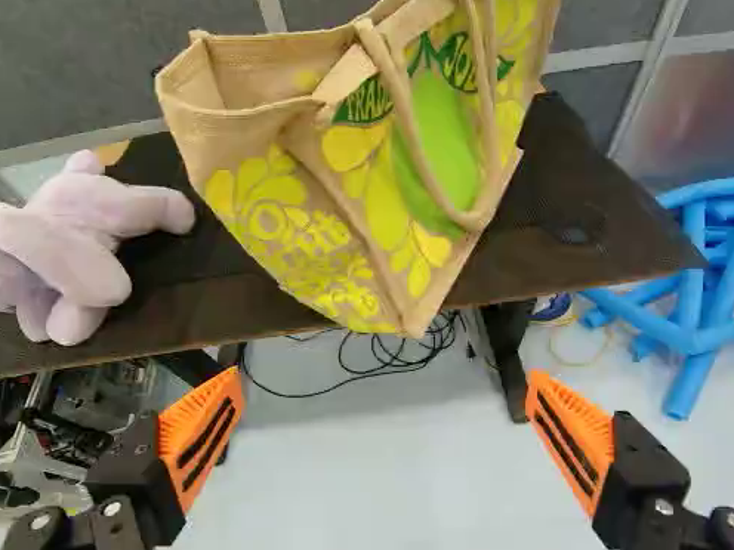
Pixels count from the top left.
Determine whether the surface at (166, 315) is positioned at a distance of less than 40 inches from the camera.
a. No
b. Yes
b.
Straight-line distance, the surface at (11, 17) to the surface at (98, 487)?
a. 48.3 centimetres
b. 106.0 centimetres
b.
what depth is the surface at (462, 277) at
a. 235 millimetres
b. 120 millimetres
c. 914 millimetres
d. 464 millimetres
d.
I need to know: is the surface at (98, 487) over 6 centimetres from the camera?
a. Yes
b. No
a.
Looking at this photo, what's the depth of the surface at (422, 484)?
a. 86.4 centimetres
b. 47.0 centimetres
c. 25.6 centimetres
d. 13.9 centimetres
a.
